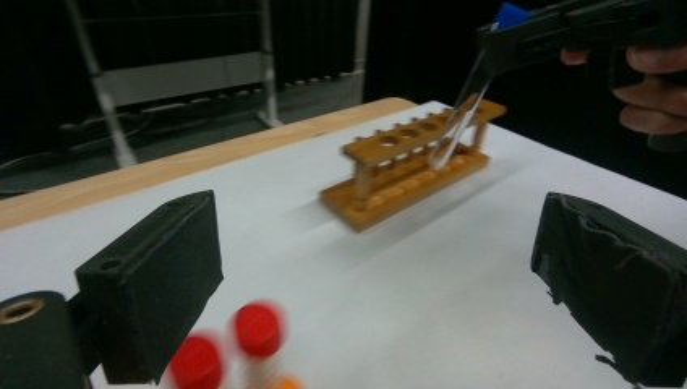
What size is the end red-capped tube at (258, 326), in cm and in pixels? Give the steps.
Physical size ≈ 2.1 cm
Opposite edges: (258, 302), (258, 357)
Apparent size = 357 - 302 = 55 px
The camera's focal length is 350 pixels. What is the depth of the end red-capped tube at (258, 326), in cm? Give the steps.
Depth = focal length · physical size / apparent size = 350 · 2.1 / 55 = 13.4 cm
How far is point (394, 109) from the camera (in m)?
0.685
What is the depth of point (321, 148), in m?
0.505
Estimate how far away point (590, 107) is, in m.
0.850
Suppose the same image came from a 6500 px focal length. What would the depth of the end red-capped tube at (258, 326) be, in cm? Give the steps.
Depth = focal length · physical size / apparent size = 6500 · 2.1 / 55 = 248.2 cm
